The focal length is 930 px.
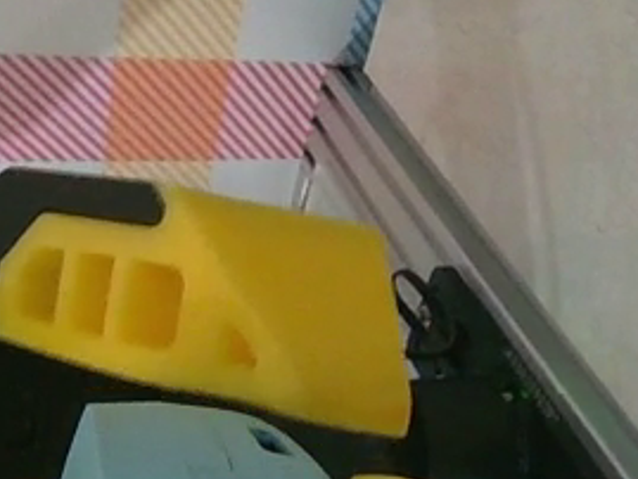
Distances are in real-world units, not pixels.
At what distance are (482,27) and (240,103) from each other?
0.232 m

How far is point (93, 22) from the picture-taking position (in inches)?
24.05

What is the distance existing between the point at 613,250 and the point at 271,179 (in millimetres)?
365

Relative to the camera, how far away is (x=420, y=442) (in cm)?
45.4

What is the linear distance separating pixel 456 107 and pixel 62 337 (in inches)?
17.17

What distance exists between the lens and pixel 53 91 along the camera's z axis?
632 mm

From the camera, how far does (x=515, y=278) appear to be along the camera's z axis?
19.56 inches

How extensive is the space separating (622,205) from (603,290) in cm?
4.0

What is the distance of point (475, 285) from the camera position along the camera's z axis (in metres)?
0.522

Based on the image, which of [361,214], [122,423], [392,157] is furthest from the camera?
[361,214]

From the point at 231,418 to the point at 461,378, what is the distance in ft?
1.334

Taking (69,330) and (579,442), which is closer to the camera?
(69,330)

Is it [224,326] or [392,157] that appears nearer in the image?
[224,326]

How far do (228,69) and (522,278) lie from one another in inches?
11.25

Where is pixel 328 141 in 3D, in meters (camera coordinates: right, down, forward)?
(0.006, -0.074, 0.698)

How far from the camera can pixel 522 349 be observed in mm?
484

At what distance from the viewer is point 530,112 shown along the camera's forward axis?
1.556ft

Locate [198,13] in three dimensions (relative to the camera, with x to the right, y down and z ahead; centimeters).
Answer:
(-8.4, -15.7, 63.5)

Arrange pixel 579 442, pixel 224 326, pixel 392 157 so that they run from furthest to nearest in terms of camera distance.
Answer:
pixel 392 157, pixel 579 442, pixel 224 326

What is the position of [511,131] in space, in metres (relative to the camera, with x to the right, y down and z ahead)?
(0.097, -0.056, 0.490)

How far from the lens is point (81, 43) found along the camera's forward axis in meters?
0.618

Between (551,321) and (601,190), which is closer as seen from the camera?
(601,190)

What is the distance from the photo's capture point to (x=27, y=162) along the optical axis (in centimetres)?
65.8
